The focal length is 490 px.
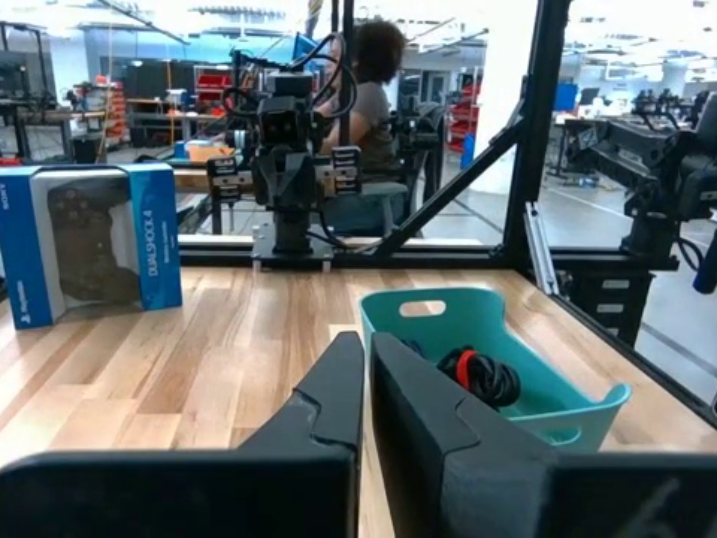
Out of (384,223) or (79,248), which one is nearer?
(79,248)

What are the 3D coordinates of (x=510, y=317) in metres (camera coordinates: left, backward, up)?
(-0.186, -0.608, -0.060)

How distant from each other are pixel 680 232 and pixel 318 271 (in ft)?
1.903

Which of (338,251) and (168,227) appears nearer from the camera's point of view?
(168,227)

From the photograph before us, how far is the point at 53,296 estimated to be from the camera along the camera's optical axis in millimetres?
511

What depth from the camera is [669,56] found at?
4459 mm

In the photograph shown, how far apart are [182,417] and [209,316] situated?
18.7cm

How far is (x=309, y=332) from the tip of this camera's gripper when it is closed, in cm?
43.2

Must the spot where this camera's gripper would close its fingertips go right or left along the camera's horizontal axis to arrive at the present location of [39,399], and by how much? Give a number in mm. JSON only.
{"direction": "left", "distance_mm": 274}

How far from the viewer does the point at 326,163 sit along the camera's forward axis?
23.93 inches

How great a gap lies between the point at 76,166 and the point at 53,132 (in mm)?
4798

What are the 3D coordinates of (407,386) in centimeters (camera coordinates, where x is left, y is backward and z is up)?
(-0.8, -7.9, -1.9)

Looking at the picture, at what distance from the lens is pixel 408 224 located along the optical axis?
2.406ft

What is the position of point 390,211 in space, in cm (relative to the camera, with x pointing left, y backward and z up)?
(-4.8, -75.1, 8.9)

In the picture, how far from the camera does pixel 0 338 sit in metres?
0.476

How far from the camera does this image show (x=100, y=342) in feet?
1.590

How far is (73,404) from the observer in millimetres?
388

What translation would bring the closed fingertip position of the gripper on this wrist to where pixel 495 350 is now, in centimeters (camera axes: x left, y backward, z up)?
(-12.3, -35.2, -5.7)

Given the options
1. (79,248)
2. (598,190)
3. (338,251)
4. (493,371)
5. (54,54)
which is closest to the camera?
(493,371)

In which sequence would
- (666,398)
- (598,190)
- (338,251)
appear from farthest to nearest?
1. (598,190)
2. (338,251)
3. (666,398)

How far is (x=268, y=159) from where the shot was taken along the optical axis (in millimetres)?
599

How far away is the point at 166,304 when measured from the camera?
57.1 centimetres

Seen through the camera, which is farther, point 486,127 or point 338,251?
point 486,127

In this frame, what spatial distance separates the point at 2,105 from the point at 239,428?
494.9 centimetres

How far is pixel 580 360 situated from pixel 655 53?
16.717ft

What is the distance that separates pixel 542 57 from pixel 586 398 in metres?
0.516

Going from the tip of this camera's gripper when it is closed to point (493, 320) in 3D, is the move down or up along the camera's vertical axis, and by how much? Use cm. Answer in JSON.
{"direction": "down", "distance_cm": 2.9}
